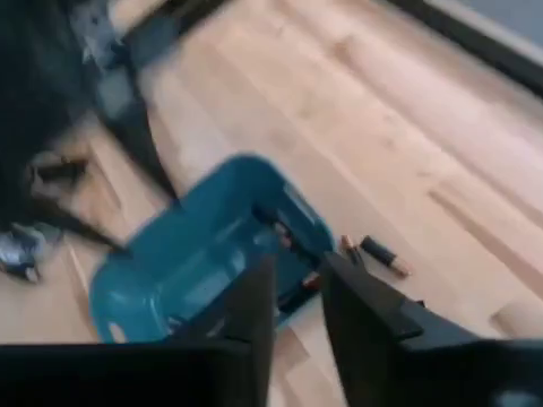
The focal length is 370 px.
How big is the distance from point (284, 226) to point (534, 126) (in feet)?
0.837

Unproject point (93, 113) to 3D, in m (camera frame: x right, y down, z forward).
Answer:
(-0.098, -0.049, 0.200)

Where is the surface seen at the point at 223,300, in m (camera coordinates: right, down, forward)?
(-0.010, 0.019, 0.073)

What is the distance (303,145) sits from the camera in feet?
1.358

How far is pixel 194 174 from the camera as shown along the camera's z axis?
443 millimetres

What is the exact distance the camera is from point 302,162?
1.332 ft

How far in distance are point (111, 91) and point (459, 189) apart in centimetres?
30.6

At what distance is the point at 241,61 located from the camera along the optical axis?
48.8cm

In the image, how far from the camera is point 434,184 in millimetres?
355

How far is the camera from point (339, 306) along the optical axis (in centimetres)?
8.5

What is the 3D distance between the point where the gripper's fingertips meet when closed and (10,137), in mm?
161

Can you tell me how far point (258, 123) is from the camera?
1.451 feet

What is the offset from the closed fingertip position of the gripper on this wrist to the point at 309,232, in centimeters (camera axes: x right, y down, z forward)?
(2.6, 0.8, 23.4)

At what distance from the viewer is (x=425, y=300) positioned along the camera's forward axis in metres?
0.320

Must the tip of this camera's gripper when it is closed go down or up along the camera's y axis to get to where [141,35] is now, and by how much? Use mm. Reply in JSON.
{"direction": "up", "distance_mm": 110}

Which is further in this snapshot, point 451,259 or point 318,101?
point 318,101

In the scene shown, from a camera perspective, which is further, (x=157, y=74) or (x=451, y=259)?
(x=157, y=74)

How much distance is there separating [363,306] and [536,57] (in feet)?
1.346

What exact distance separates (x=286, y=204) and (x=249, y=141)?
0.115m

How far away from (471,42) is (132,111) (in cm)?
36.1

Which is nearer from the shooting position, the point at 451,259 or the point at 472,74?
the point at 451,259

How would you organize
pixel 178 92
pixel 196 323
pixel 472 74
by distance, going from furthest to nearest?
1. pixel 178 92
2. pixel 472 74
3. pixel 196 323

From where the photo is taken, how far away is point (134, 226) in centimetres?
43.8

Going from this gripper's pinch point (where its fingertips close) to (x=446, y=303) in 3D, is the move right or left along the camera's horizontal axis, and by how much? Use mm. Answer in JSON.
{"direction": "right", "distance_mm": 140}

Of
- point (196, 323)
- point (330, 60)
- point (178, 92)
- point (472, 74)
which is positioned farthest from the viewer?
point (178, 92)

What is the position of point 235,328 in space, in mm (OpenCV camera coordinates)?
(-6, 21, 61)

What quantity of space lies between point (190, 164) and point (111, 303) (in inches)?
7.32
